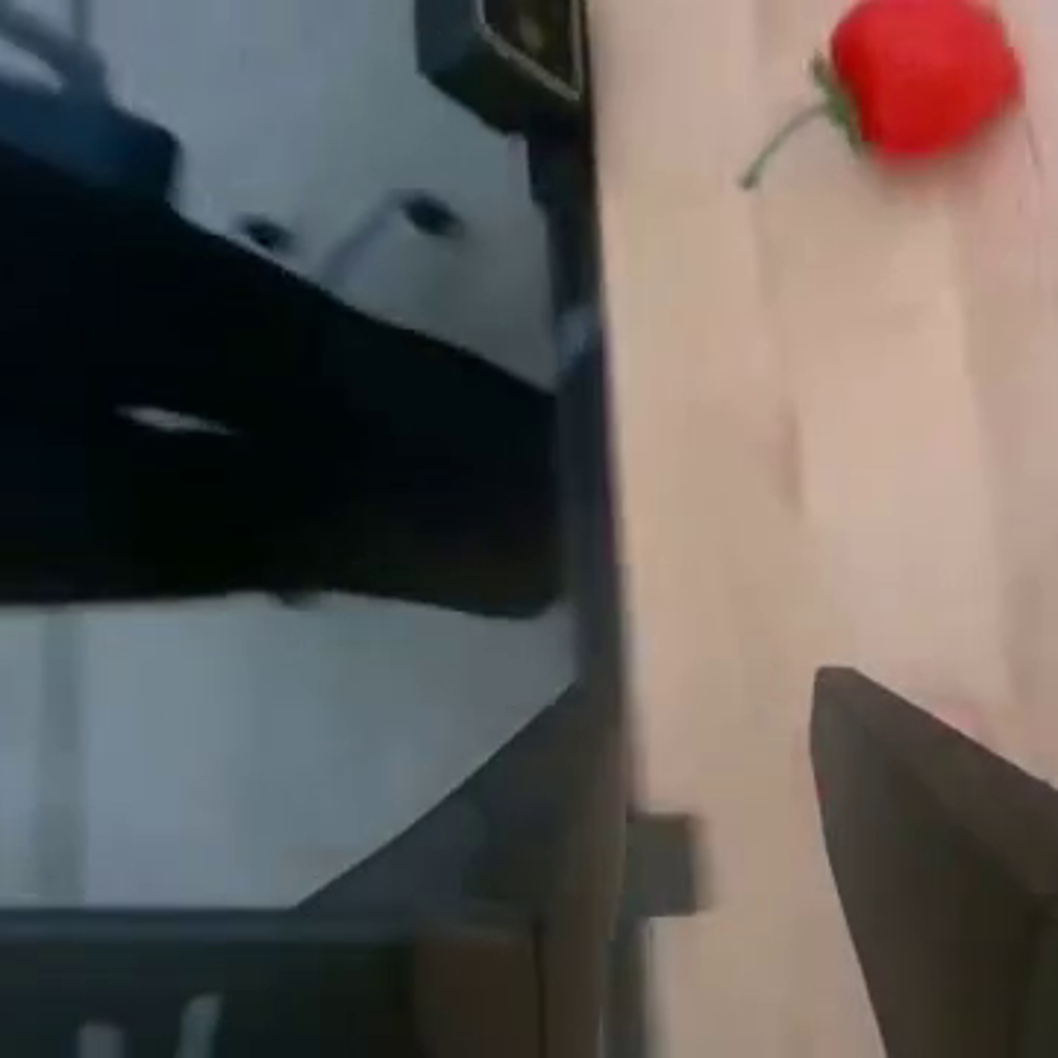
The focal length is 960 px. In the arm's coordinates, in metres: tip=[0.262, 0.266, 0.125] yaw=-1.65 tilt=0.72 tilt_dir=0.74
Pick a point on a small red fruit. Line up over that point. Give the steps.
Small red fruit: at (921, 77)
Spot straight below the gripper: (1002, 669)
Offset right in the image ≈ -0.006 m
Offset up in the image ≈ 0.134 m
Image right, in the arm's axes = (cos(yaw), sin(yaw)) = (cos(-1.65), sin(-1.65)) = (-0.079, -0.997)
Image up, in the arm's axes = (-sin(yaw), cos(yaw)) = (0.997, -0.079)
Move = offset right × image right + offset up × image up = -0.006 × (-0.079, -0.997) + 0.134 × (0.997, -0.079) = (0.134, -0.005) m
Target = tip + move = (0.262, 0.266) + (0.134, -0.005) = (0.396, 0.261) m
Distance to move = √(0.134² + (-0.005)²) = 0.134 m
Lined up to begin with (within 0.02 m)? 0.134 ≥ 0.02, so no
